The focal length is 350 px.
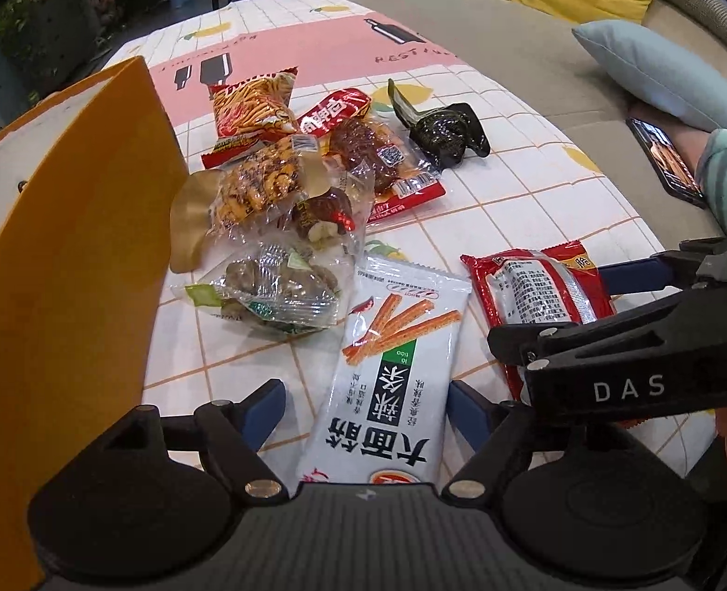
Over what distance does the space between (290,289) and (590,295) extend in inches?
6.16

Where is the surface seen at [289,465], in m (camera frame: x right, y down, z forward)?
(-0.034, 0.077, 0.142)

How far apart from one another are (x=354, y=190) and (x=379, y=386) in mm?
109

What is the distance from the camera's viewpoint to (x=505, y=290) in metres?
0.174

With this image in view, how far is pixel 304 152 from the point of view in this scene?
0.623 feet

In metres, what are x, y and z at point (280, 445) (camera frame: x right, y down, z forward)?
(-0.039, 0.069, 0.147)

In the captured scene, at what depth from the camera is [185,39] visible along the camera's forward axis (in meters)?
0.484

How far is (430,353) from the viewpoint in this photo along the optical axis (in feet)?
0.529

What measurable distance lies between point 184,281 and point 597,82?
24.10 inches

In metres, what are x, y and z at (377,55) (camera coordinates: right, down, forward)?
(0.017, -0.300, 0.358)

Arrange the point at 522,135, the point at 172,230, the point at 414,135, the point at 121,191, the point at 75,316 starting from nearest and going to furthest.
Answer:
the point at 75,316 → the point at 121,191 → the point at 172,230 → the point at 414,135 → the point at 522,135

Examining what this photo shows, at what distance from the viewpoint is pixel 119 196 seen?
5.57 inches

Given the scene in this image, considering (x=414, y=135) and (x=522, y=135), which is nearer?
(x=414, y=135)

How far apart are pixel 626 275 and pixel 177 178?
0.292m

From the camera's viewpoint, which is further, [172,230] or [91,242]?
[172,230]

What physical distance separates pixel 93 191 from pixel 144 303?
7.2 centimetres

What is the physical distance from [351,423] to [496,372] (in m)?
0.077

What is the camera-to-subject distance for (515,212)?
220 millimetres

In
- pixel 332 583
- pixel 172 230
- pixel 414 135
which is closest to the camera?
pixel 332 583

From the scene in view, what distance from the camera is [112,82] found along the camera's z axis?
0.388ft

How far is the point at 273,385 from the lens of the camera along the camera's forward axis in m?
0.140

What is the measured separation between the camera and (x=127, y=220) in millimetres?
150

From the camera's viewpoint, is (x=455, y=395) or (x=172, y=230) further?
(x=172, y=230)
